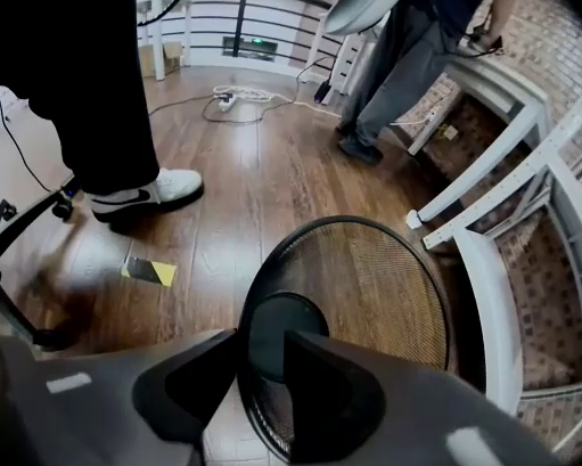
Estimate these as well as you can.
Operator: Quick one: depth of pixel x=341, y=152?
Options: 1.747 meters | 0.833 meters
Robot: 0.833 meters
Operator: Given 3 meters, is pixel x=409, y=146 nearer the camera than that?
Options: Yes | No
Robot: Yes
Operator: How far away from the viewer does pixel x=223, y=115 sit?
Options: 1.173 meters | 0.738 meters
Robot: 0.738 meters
